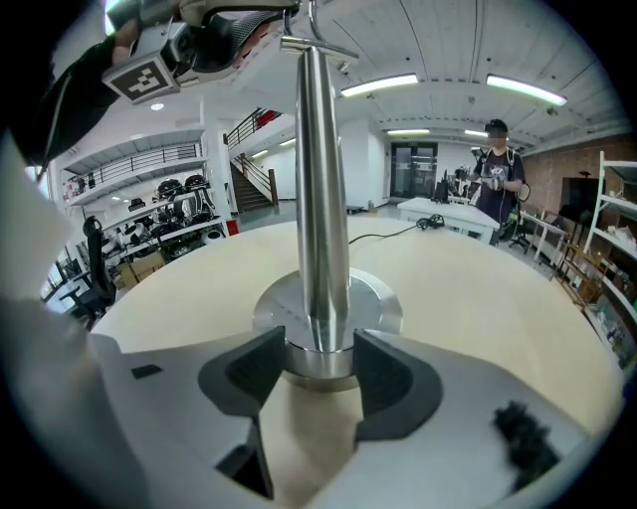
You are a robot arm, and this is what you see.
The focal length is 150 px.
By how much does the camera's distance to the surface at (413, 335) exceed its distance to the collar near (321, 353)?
1.4 inches
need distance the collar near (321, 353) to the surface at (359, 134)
202.4 inches
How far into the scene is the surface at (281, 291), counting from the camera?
6.4 inches
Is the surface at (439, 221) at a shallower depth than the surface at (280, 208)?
yes
